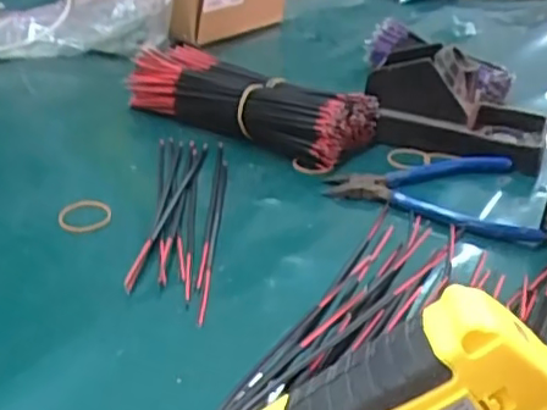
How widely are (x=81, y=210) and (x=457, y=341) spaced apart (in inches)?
14.30

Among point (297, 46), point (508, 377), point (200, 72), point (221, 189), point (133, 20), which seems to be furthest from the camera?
point (297, 46)

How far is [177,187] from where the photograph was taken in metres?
0.515

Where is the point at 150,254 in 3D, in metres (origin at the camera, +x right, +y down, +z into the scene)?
(-0.076, 0.030, 0.438)

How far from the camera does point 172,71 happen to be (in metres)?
0.605

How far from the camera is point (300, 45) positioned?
81.6cm

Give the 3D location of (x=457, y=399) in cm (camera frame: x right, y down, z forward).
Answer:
(4.1, 4.4, 15.8)

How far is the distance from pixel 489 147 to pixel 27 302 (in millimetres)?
363

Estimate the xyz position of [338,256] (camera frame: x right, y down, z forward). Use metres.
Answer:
(0.041, 0.033, 0.444)

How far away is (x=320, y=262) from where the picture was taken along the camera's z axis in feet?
1.433

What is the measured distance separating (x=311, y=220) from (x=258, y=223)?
0.121 ft

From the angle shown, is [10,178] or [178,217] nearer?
[178,217]

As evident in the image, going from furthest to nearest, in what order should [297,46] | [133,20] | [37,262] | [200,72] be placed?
[297,46] → [133,20] → [200,72] → [37,262]

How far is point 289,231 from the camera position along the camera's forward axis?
461mm

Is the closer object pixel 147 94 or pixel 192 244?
pixel 192 244

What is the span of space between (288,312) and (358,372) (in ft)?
0.733

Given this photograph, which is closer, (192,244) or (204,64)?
(192,244)

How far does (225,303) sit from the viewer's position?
1.318 feet

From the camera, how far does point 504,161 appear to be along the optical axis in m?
0.558

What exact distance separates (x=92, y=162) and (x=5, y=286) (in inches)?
6.11

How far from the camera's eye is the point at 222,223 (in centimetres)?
46.7

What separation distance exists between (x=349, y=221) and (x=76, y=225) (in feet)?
0.602

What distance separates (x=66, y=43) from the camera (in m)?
0.713
